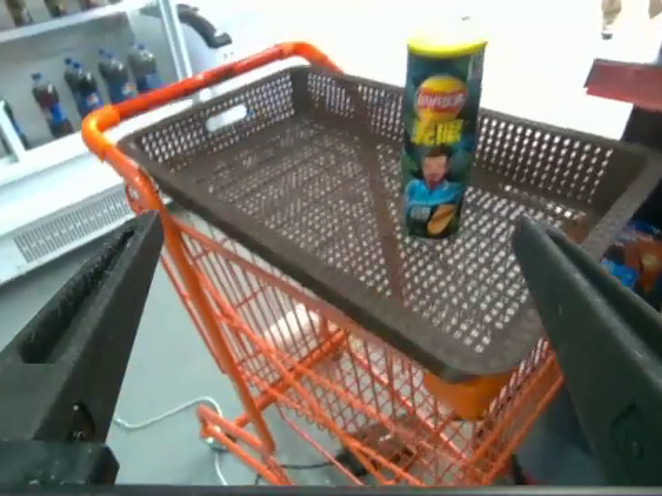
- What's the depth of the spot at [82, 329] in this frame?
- approx. 0.082 m
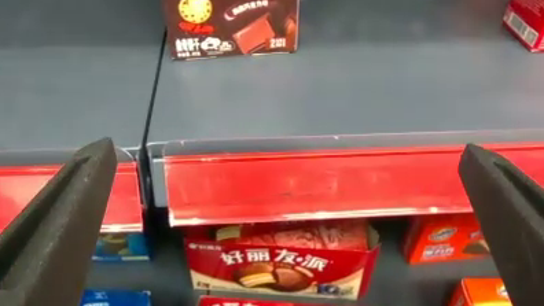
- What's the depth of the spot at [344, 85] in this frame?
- approx. 0.314 m
